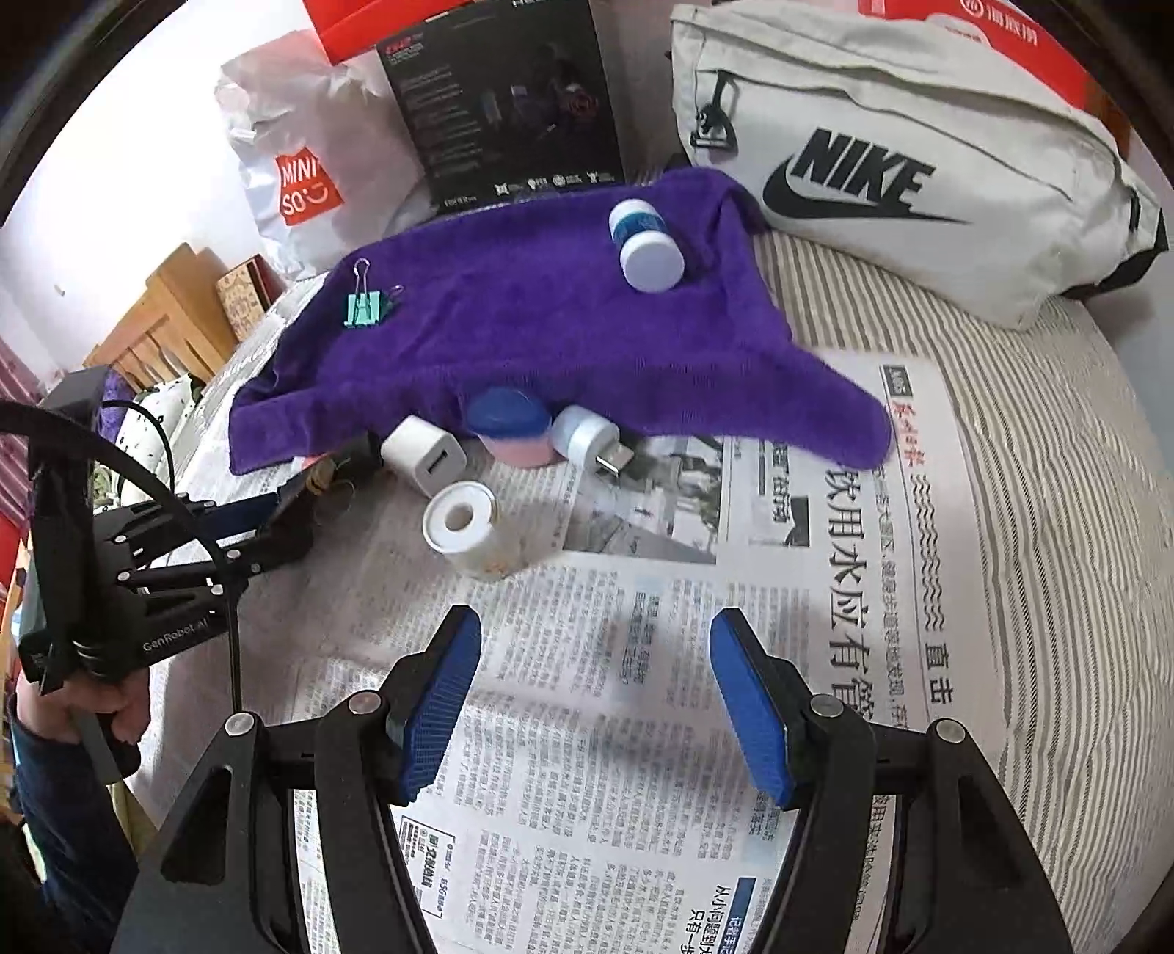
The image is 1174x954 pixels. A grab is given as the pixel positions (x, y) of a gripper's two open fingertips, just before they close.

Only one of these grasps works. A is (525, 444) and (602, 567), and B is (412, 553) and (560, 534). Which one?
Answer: B

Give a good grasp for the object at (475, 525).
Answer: [[434, 583], [528, 499]]

